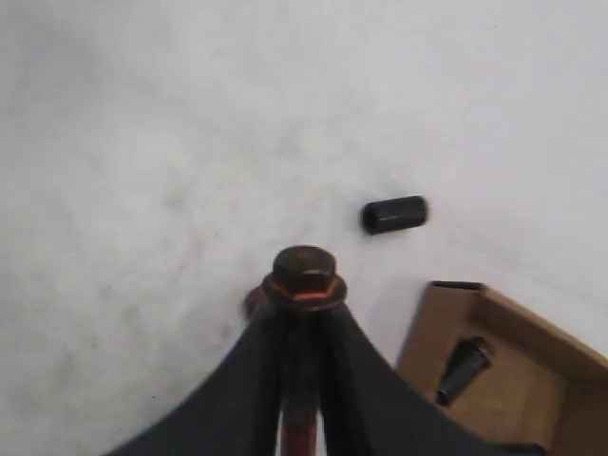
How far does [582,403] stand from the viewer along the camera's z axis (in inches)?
12.28

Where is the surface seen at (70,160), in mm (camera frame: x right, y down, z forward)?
(-94, -19, 188)

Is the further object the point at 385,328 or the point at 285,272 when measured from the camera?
the point at 385,328

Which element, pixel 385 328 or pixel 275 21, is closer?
pixel 275 21

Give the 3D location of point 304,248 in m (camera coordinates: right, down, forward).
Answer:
(0.000, 0.010, 0.109)

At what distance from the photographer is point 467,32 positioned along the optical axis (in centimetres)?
28.5

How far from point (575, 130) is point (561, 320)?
0.438ft

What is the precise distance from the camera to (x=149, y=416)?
0.202 meters

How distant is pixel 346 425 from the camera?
0.076 metres

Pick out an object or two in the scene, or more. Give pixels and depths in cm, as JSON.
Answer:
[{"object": "bolt", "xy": [304, 274], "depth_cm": 10.0}, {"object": "sleeve", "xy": [394, 215], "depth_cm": 24.2}, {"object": "box", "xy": [427, 347], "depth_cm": 24.7}]

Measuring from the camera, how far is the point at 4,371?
179 millimetres

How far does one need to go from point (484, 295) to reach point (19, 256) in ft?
0.692

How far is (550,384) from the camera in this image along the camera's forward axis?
0.313 metres

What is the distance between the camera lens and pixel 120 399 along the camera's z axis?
19.7cm

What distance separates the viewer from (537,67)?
12.35 inches

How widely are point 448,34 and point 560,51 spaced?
10.3 cm

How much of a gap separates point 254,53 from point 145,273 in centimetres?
11.3

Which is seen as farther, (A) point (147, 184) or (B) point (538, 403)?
(B) point (538, 403)
